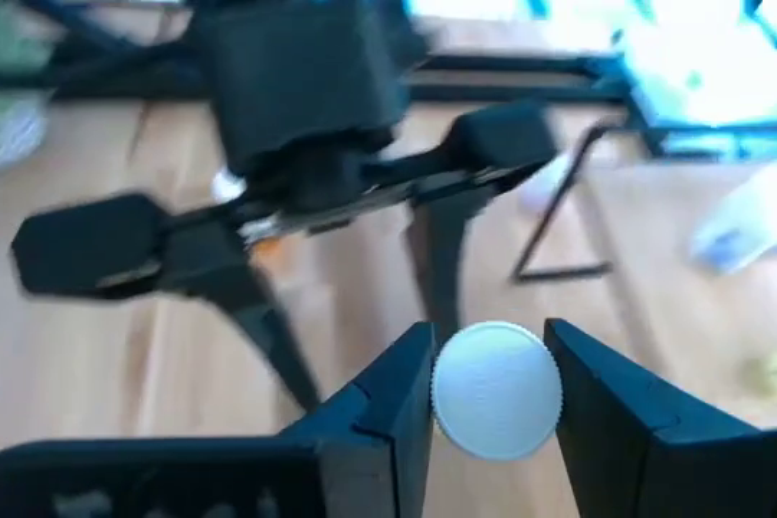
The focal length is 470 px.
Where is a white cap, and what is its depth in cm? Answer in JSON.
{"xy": [495, 386], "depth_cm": 8.8}
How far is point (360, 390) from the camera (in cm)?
7.1
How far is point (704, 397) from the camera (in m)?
0.228
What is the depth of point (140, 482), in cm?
3.6
